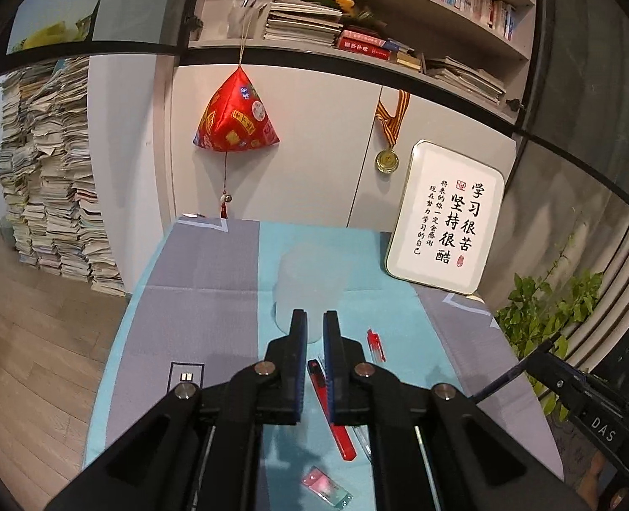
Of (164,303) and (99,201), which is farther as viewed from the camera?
(99,201)

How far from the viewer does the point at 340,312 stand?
0.350m

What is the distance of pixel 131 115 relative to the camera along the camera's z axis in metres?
0.440

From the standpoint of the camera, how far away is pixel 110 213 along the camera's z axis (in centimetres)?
58.9

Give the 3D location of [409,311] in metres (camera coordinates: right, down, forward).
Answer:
(0.145, 0.086, 0.372)

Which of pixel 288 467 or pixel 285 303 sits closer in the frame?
pixel 288 467

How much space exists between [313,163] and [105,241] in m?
0.800

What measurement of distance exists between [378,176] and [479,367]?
1.794 ft

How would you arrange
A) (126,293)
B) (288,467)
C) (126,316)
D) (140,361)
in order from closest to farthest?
(288,467), (140,361), (126,316), (126,293)

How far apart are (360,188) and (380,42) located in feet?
1.363

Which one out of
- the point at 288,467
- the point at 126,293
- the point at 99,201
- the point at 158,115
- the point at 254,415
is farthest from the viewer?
the point at 126,293

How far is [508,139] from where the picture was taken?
0.606 metres

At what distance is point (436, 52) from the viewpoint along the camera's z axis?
64.1cm

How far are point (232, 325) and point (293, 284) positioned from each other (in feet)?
0.361

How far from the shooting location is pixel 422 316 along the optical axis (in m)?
0.366

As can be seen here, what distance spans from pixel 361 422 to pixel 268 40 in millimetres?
694

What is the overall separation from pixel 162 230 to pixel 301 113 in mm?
495

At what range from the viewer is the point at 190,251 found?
39.2 cm

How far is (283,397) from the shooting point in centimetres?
7.0

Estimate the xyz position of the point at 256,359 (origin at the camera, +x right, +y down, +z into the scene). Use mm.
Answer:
(-66, 118, 272)

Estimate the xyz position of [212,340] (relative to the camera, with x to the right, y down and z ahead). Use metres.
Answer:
(-0.120, 0.101, 0.278)

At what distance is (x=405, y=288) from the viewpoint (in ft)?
1.356

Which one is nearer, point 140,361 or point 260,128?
point 140,361
